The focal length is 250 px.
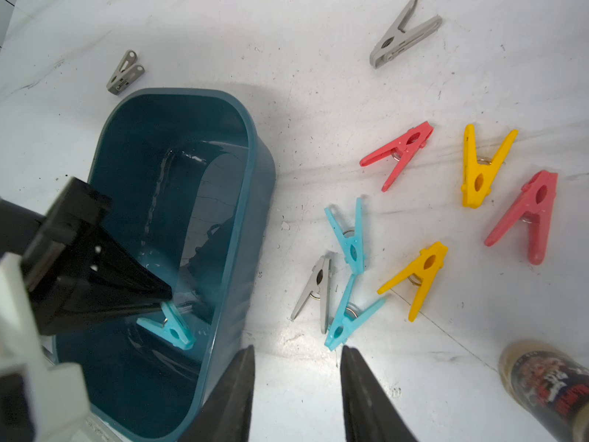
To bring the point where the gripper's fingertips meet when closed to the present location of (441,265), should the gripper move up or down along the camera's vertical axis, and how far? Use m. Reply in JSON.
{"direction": "up", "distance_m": 0.022}

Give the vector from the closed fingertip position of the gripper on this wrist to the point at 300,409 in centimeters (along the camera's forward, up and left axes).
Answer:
(10.8, -9.4, -0.2)

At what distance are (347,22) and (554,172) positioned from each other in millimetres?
201

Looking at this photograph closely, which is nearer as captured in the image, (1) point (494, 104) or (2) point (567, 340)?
(2) point (567, 340)

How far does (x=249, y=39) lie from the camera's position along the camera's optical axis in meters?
0.27

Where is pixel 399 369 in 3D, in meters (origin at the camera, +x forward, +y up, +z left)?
(0.182, -0.103, -0.078)

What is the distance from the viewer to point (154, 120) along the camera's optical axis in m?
0.24

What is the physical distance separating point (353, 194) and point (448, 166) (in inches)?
2.89

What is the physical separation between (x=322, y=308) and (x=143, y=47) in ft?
1.23

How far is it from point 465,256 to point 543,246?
0.04 meters

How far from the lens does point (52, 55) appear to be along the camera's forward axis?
39.8 centimetres

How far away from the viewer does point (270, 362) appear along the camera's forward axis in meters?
0.22

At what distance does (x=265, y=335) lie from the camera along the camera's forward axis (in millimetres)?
220

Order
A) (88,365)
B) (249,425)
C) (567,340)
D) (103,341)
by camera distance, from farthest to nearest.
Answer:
(103,341) → (88,365) → (567,340) → (249,425)

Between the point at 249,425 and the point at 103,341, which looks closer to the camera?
the point at 249,425

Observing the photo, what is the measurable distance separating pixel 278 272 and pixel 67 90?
41.6 cm

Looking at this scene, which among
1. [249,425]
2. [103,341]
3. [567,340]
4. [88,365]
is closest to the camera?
[249,425]

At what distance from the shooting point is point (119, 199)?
25.0 cm

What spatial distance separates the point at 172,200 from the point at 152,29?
0.733 feet

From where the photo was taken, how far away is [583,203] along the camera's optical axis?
15.6cm

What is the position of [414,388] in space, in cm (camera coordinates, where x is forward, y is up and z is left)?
(17.7, -11.3, -8.7)

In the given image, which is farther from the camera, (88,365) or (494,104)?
(88,365)

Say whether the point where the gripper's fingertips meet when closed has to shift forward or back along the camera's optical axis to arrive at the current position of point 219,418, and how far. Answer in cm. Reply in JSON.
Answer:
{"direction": "back", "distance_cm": 3.2}

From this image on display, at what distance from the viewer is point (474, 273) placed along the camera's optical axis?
0.17 metres

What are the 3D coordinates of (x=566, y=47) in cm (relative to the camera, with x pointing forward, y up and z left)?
(16.9, 11.3, -19.1)

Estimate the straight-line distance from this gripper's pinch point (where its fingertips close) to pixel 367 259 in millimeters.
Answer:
120

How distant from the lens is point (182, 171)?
0.27 meters
